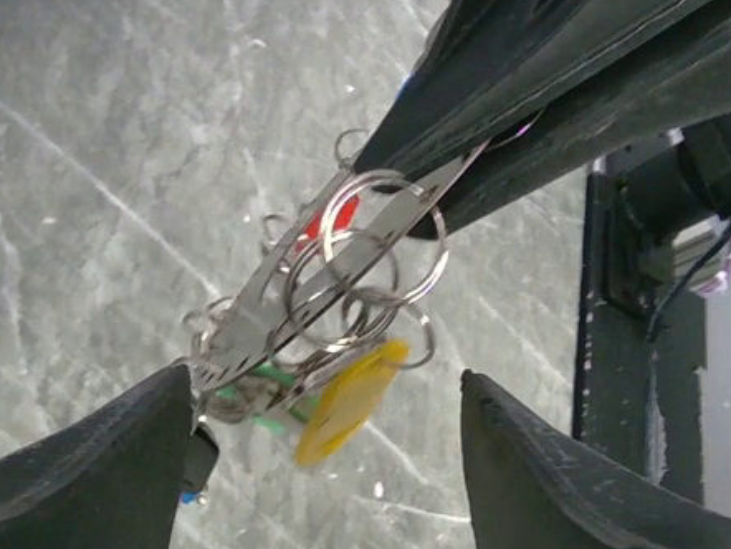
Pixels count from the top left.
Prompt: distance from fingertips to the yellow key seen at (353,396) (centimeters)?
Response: roughly 0.8cm

